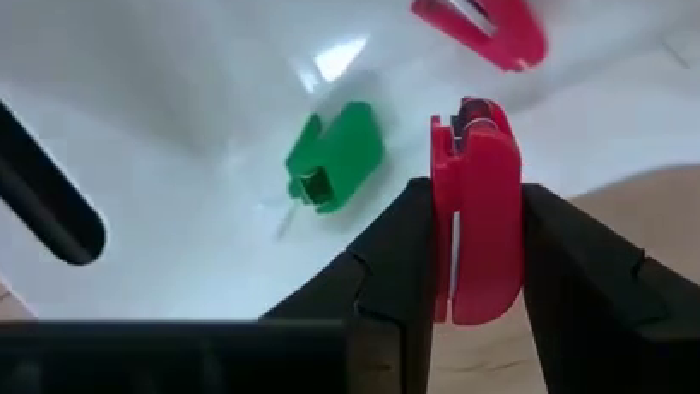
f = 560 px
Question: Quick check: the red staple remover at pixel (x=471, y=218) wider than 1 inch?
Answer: No

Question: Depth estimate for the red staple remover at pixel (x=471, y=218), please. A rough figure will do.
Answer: 4 inches

